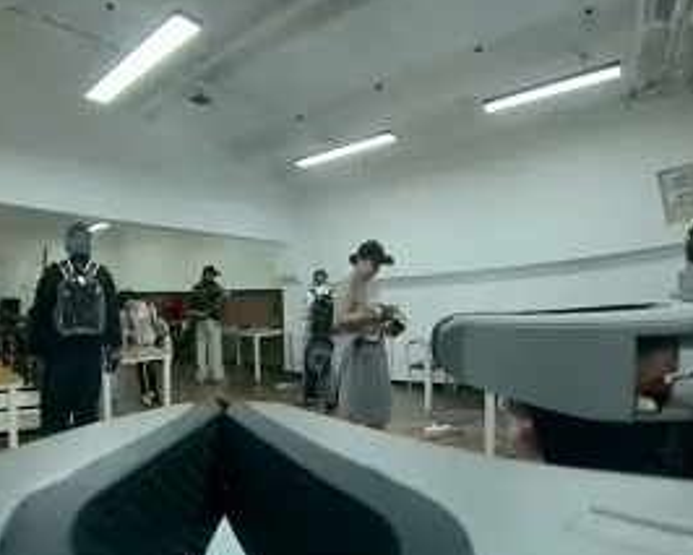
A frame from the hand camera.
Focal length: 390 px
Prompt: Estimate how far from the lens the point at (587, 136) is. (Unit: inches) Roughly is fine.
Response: 169 in.

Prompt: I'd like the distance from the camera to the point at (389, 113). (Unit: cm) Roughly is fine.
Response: 444 cm.

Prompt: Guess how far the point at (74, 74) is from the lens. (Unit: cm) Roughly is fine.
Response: 282 cm.

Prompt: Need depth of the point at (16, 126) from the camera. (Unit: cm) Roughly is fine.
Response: 257 cm.

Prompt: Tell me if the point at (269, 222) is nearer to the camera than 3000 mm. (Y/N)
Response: N.

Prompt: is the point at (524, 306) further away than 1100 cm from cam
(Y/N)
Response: N.

